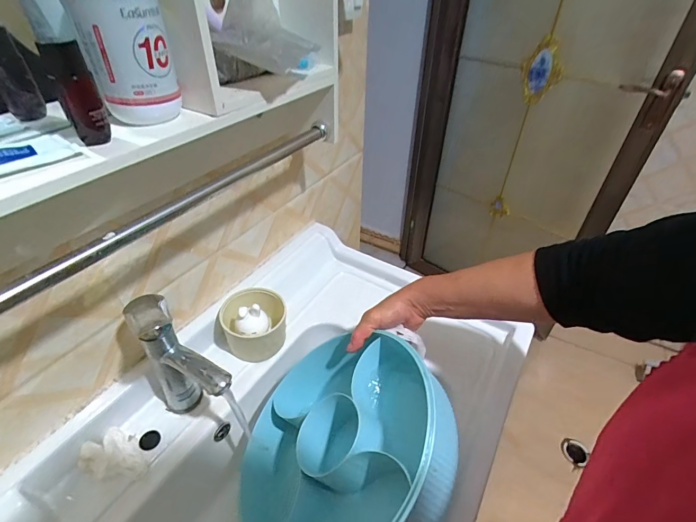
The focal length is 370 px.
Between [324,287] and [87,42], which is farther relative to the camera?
[324,287]

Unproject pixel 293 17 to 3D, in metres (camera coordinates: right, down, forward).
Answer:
(-0.071, -0.314, 0.479)

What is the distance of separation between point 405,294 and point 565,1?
105.5cm

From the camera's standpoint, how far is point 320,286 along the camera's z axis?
705 millimetres

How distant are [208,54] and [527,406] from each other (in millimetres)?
1434

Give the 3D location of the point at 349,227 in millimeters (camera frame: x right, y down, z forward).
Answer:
(3, -84, 940)

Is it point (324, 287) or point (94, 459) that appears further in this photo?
point (324, 287)

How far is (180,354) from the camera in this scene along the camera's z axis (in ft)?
1.450

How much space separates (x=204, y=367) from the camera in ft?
1.407

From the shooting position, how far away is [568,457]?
4.031ft

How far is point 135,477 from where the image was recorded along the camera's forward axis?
17.42 inches

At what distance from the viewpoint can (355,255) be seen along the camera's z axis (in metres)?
0.750

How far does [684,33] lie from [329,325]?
1.057 metres

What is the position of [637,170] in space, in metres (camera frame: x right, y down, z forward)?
(0.869, -0.273, 1.116)

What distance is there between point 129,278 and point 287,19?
1.269 ft

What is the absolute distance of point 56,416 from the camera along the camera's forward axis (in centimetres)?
43.7

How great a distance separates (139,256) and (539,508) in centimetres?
133.1

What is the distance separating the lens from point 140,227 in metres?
0.349

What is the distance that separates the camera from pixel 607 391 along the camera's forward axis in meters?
1.314

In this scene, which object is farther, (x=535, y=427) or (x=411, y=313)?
(x=535, y=427)

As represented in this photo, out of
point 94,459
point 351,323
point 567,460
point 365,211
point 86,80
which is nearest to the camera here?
point 86,80

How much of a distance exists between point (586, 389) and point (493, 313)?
3.840 ft

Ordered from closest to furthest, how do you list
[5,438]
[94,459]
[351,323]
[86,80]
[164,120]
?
1. [86,80]
2. [164,120]
3. [5,438]
4. [94,459]
5. [351,323]
